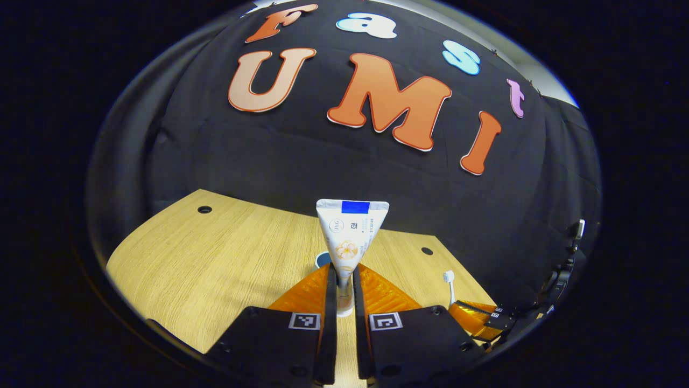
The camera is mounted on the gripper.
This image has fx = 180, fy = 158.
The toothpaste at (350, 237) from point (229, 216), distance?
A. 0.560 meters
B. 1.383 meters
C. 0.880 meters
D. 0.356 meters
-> A
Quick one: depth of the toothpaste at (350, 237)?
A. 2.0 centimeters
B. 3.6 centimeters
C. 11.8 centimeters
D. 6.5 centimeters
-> C
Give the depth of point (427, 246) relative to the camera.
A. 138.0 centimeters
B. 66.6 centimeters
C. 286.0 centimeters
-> B
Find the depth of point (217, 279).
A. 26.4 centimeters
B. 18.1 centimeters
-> A
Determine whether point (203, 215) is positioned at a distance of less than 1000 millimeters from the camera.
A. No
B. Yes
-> B
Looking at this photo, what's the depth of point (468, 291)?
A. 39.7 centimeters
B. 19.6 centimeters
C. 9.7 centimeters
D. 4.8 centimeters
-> A
